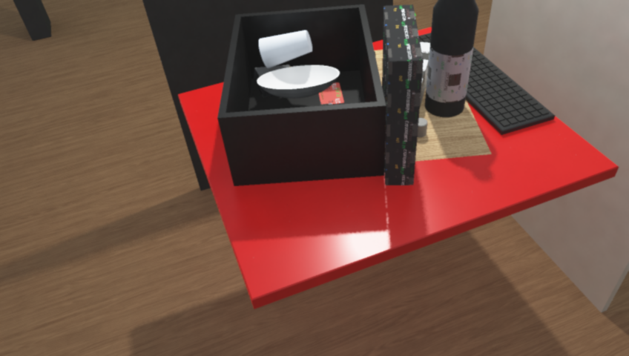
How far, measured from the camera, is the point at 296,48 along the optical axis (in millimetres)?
1165

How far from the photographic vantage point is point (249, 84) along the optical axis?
129.2 centimetres

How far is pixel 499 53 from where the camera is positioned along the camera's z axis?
5.091ft

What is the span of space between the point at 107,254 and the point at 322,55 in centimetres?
99.9

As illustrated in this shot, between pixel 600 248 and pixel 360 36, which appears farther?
pixel 600 248

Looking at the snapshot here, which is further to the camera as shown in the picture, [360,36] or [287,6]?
[287,6]

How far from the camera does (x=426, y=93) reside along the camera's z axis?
46.30 inches

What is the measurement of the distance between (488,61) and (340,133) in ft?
1.745

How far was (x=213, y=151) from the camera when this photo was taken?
3.761ft

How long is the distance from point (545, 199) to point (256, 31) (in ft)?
2.410

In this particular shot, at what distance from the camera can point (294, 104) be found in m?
1.245

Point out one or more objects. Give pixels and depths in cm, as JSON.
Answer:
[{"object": "card", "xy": [331, 95], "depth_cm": 126.2}, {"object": "box", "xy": [401, 92], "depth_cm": 88.3}, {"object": "cylinder", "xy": [422, 127], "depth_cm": 111.2}, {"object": "bowl", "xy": [298, 80], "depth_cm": 118.9}]

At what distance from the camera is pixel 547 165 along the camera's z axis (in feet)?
3.420

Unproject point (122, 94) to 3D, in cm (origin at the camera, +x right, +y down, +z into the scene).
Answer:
(-88.7, -38.4, 244.9)

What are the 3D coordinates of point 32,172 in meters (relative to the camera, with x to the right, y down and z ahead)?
(-1.109, -0.022, 2.088)

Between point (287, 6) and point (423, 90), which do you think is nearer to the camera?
point (423, 90)

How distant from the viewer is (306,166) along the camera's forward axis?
1031 mm

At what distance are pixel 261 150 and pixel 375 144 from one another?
21.5 centimetres
